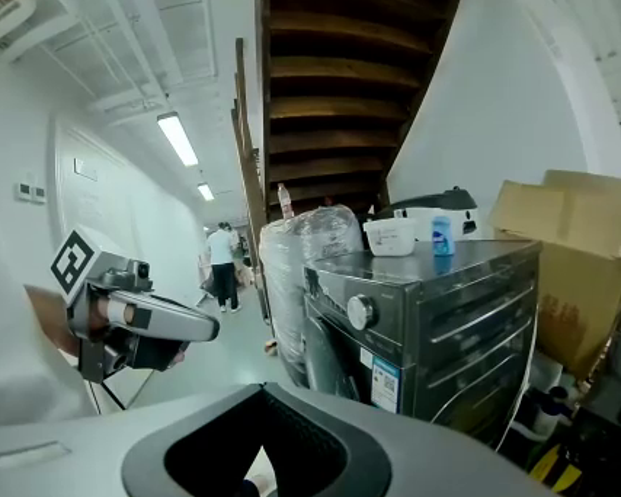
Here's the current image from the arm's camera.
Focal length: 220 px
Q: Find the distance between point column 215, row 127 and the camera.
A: approximately 99.4 in
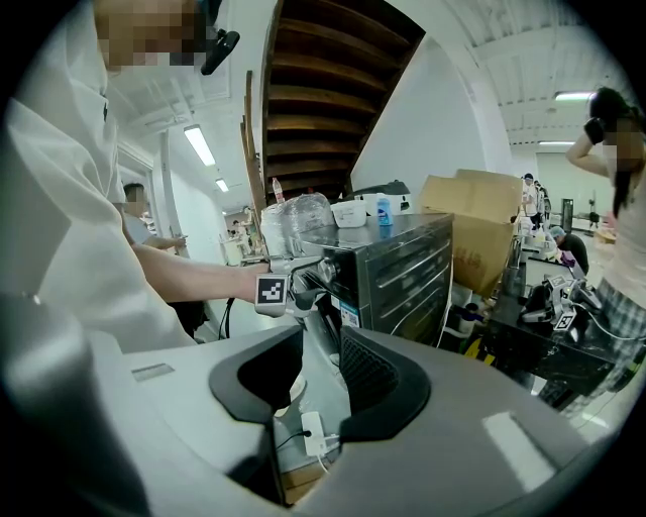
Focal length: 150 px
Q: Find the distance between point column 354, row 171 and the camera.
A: approximately 81.1 in
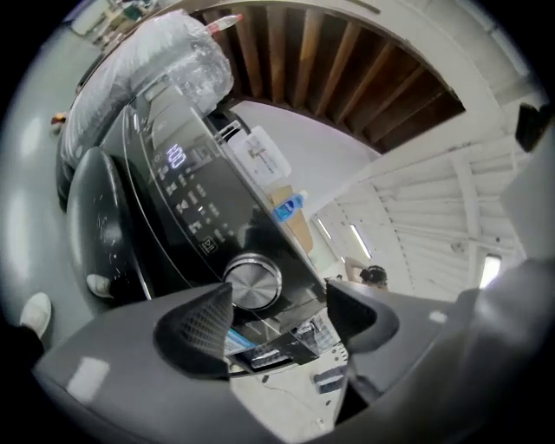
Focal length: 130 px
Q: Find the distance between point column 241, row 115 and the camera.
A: approximately 56.6 in
